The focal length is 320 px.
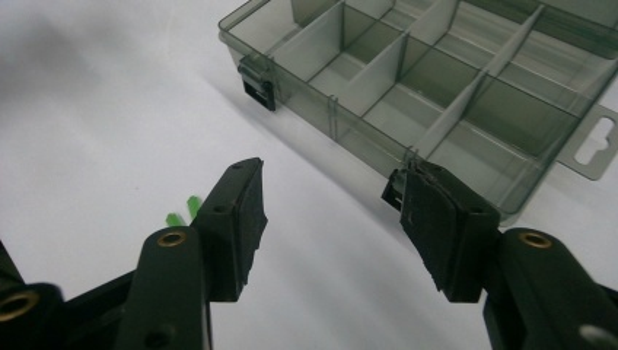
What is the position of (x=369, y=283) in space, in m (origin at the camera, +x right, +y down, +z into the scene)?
(0.031, 0.055, 0.160)

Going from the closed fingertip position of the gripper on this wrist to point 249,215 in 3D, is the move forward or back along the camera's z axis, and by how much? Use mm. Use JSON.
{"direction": "back", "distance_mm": 26}

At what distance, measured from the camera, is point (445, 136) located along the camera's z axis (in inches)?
7.57

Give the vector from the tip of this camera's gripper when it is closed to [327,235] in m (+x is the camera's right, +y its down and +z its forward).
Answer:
(0.001, 0.027, 0.062)

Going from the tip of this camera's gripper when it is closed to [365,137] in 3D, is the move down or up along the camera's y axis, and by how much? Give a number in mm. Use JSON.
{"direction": "up", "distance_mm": 26}

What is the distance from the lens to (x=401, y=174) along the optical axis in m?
0.154

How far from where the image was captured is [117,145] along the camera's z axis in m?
0.216

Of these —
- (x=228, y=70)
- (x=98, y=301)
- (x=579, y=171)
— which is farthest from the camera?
(x=228, y=70)

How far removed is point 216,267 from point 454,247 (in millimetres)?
56

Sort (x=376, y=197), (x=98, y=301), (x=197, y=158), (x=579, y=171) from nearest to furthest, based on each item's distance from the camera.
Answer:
(x=98, y=301) → (x=579, y=171) → (x=376, y=197) → (x=197, y=158)

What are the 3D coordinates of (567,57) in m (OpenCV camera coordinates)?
(0.160, -0.072, 0.194)

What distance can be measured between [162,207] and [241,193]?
13.1cm

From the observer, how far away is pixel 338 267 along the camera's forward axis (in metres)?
0.166

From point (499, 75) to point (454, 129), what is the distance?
0.180ft

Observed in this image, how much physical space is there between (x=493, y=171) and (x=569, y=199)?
0.039 meters

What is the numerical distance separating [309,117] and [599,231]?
0.165 meters

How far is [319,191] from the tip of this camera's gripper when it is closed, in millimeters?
74

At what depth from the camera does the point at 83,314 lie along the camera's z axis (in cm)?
6.2

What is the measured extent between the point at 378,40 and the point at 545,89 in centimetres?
11.1

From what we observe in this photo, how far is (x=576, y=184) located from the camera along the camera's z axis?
17.2 centimetres

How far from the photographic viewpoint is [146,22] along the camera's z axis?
0.274 meters

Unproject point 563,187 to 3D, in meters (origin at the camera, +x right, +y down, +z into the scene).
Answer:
(0.140, 0.007, 0.172)

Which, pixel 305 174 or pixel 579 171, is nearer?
pixel 579 171

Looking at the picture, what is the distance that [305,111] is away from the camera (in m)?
0.197

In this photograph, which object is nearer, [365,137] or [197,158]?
[365,137]

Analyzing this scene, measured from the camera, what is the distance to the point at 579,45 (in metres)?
0.181
